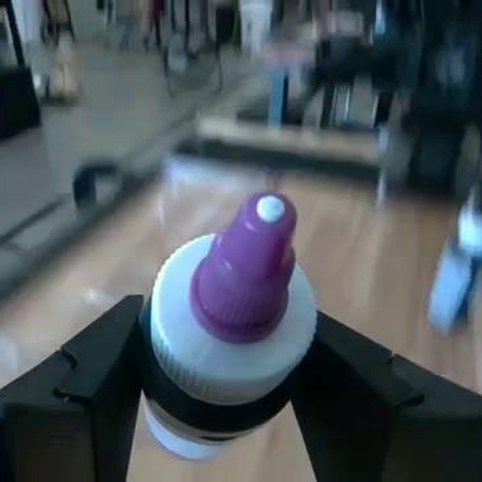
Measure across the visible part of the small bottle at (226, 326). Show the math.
Actual size: about 3.0 cm
Edges: (149, 326), (315, 326)
Apparent size = 315 - 149 = 166 px
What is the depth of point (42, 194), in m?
2.653
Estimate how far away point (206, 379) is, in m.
0.074
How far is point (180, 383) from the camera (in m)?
0.078
